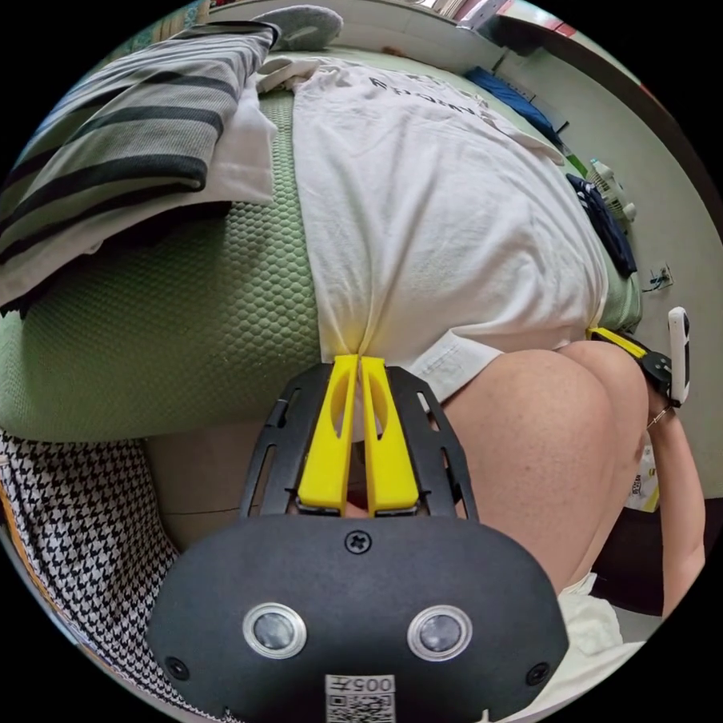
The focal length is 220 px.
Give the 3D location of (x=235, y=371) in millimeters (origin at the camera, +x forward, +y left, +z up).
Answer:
(148, 91, -6)

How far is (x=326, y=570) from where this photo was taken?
0.127 ft

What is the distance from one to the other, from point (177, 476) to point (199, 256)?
667mm

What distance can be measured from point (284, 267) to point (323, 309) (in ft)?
0.14

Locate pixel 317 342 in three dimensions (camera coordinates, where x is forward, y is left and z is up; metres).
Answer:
(0.161, 0.032, 0.014)

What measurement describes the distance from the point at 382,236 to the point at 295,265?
0.219 ft

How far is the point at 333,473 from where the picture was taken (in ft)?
0.22

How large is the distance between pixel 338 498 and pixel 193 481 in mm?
699

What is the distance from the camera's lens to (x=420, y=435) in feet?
0.27

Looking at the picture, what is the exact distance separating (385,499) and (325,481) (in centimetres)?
2.0

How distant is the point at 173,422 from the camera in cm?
15.1

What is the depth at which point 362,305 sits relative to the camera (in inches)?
6.26

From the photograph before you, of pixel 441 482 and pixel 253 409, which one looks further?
pixel 253 409

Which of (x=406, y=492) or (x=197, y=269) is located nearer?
(x=406, y=492)

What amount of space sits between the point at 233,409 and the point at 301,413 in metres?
0.11

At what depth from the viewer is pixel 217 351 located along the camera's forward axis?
139 millimetres

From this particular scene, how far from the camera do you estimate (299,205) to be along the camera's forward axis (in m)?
0.15

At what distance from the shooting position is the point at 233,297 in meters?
0.14

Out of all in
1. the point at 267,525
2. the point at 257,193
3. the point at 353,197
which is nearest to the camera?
the point at 267,525

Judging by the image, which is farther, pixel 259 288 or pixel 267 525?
pixel 259 288

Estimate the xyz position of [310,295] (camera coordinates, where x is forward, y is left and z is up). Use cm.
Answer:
(15.2, 3.5, 4.6)

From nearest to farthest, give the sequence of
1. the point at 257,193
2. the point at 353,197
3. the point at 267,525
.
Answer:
the point at 267,525, the point at 257,193, the point at 353,197

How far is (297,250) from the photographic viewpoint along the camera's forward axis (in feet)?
0.49
